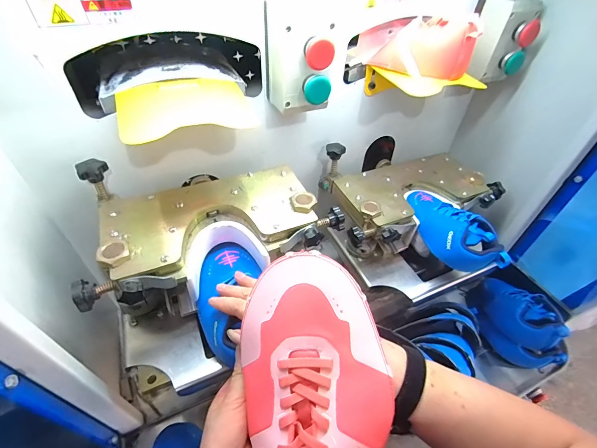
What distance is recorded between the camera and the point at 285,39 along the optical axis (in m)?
0.386

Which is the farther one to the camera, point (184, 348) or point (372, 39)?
point (372, 39)

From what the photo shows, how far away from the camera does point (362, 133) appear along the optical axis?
2.030 ft

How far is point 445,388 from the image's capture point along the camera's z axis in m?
0.302

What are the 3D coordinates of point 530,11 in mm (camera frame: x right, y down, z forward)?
(390, -355, 518)

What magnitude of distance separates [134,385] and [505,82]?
34.84 inches

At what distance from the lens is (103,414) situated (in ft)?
1.382

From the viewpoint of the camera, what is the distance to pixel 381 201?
562 mm

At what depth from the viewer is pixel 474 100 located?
25.96 inches

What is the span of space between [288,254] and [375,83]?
38.7 centimetres

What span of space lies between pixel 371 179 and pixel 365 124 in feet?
0.350

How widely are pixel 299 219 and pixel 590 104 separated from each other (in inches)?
20.12

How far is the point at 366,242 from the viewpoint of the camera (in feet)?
1.902

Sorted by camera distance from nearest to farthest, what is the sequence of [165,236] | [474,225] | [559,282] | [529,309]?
1. [165,236]
2. [474,225]
3. [529,309]
4. [559,282]

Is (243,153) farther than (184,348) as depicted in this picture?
Yes

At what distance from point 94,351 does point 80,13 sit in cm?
44.8

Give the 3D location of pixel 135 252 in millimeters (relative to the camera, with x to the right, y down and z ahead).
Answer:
(-198, 34, 385)

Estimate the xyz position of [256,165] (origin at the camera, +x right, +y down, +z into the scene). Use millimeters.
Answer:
(-73, -102, 553)

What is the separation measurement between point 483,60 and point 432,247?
34.3 centimetres

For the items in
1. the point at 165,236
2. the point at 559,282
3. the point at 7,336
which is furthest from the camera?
the point at 559,282

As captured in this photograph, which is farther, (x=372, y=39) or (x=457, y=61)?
(x=372, y=39)

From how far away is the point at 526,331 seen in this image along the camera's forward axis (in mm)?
557

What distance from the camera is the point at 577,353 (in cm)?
140.9
